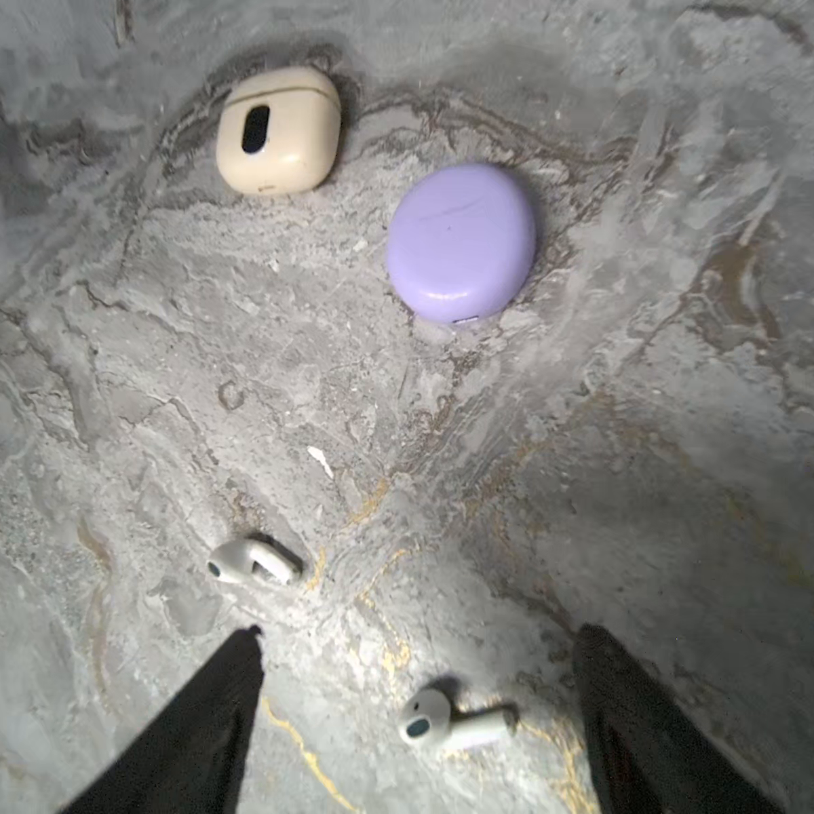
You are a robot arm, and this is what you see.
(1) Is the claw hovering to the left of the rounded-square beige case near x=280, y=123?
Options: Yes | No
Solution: No
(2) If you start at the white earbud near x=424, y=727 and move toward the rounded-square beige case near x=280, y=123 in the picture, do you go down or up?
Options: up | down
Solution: up
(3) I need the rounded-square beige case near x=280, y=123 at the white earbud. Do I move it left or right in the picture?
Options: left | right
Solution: right
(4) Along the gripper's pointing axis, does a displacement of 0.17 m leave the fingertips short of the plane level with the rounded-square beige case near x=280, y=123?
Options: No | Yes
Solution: No
